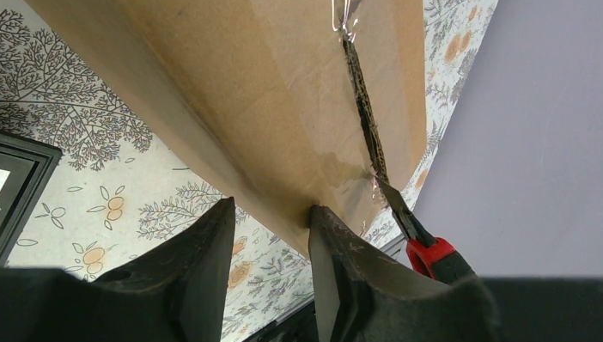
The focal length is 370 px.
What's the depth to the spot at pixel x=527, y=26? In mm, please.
565 mm
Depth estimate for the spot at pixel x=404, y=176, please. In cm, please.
19 cm
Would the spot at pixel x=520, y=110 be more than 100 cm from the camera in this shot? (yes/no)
no
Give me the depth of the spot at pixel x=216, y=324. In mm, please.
107 mm
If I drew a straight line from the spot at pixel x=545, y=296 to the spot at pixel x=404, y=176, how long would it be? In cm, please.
16 cm
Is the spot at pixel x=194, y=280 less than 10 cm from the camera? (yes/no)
yes
